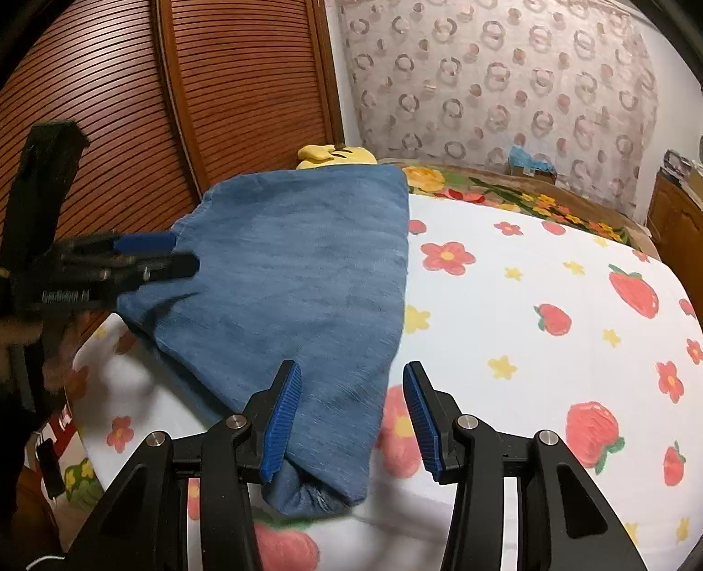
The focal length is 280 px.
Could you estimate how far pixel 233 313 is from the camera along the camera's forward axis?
174 mm

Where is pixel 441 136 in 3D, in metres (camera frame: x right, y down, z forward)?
(0.649, -1.084, 1.836)

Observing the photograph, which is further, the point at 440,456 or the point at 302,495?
the point at 302,495

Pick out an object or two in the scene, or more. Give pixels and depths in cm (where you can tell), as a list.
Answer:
- bed (559,269): 23.9 cm
- brown slatted doors (125,100)

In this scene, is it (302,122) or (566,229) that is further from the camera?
(302,122)

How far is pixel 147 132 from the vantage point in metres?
0.583

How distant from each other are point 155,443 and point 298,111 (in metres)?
1.254

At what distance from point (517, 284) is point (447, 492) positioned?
0.612 ft

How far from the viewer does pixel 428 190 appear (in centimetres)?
116.8

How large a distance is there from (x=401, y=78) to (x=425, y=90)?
0.655ft

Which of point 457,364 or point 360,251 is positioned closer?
point 457,364

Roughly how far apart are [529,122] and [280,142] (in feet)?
5.280

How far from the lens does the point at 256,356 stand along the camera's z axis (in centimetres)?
15.1

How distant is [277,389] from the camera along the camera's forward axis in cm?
9.7

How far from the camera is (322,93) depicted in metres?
1.106

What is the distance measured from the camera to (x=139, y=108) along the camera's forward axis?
0.529m

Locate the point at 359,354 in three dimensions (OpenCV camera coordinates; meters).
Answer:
(0.005, 0.037, 0.155)

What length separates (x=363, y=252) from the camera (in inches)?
8.62
